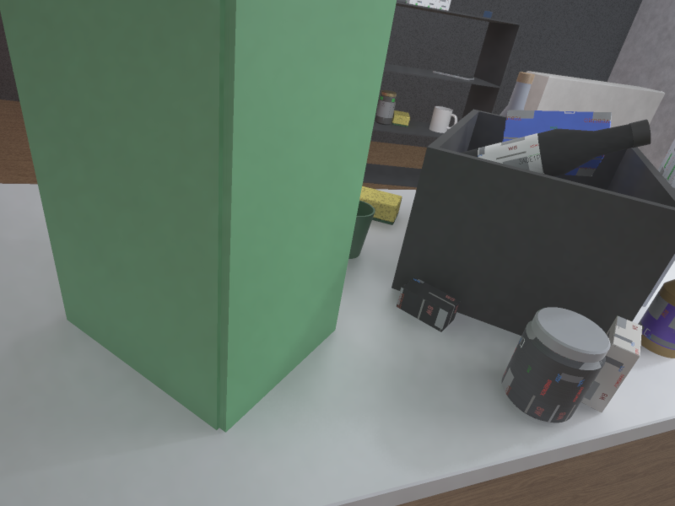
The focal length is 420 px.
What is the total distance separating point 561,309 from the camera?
467 mm

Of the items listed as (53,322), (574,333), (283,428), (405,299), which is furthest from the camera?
(405,299)

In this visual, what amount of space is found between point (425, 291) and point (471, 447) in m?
0.22

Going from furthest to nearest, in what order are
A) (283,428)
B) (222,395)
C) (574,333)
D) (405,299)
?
(405,299), (574,333), (283,428), (222,395)

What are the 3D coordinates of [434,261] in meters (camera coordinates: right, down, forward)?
(0.138, 0.011, 0.599)

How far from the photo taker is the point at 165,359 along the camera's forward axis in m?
0.40

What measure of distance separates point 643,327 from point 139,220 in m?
0.67

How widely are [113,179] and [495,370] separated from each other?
46.3 centimetres

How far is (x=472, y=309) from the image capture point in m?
0.60

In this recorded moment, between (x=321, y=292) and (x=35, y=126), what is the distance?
11.97 inches

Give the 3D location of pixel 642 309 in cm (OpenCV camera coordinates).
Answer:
(50.6, 9.4, 70.1)

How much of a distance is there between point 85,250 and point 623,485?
149.0 centimetres

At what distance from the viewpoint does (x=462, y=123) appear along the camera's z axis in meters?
0.71

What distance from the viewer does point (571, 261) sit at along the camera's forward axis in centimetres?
52.2

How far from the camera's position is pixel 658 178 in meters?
0.58

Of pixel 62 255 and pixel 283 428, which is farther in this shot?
pixel 62 255

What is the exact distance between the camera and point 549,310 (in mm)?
462

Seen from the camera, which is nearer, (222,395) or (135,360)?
(222,395)

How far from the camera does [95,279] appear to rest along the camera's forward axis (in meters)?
0.41

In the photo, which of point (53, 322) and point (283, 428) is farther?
point (53, 322)

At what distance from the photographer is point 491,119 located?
84.9 cm

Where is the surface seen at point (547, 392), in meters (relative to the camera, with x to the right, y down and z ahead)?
(0.217, 0.145, 0.438)

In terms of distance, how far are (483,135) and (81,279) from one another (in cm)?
75.9
